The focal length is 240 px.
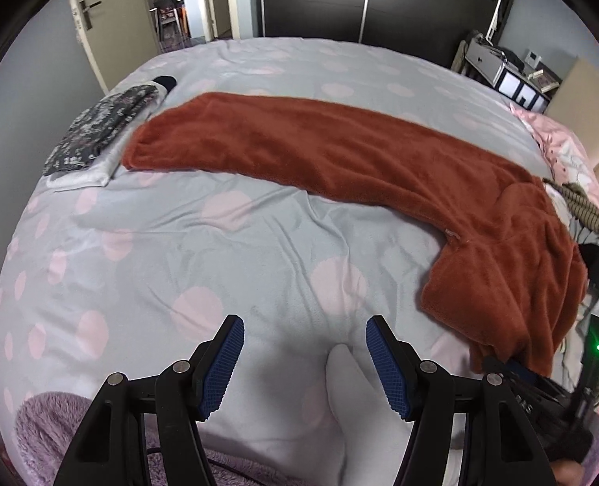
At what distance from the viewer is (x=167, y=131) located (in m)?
0.36

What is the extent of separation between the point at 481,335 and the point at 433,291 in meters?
0.09

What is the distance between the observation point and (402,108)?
43.5 centimetres

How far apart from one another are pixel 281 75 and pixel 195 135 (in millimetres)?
295

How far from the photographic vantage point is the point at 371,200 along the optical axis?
31.0 centimetres

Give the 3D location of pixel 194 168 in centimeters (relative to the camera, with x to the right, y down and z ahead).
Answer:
(-16.1, -11.6, 33.8)

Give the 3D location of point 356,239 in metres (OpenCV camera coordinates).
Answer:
(0.069, -0.005, 0.289)

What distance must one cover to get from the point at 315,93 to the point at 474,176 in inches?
13.82

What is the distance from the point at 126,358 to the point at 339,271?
11.22 inches

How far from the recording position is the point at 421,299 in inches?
9.55

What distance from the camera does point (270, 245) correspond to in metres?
0.28

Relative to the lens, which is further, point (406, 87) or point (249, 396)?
point (406, 87)

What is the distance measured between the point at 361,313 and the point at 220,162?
10.97 inches

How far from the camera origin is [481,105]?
20.34 inches

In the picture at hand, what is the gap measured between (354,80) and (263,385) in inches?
24.71

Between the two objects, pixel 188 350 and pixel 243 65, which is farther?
pixel 243 65

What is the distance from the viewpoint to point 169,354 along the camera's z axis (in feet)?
0.74

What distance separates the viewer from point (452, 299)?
0.725 feet

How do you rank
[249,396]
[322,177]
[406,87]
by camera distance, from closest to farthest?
[249,396] → [322,177] → [406,87]

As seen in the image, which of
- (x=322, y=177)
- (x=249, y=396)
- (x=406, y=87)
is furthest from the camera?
(x=406, y=87)

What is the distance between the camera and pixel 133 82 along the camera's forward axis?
1.847 feet

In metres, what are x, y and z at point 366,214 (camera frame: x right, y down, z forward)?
(0.087, -0.038, 0.305)

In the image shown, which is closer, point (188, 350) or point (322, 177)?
point (188, 350)
